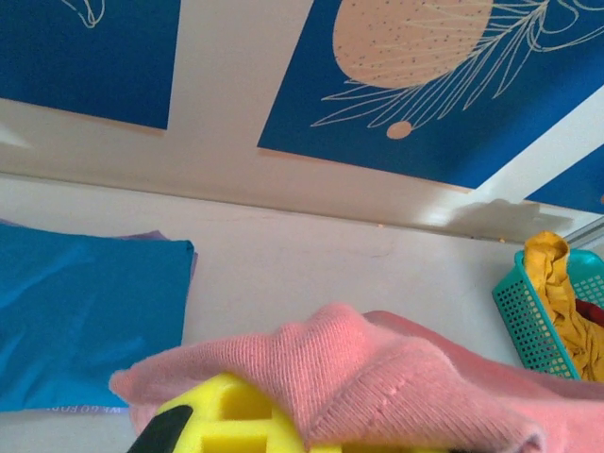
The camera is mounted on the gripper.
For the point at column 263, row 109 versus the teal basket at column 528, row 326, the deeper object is the teal basket at column 528, row 326.
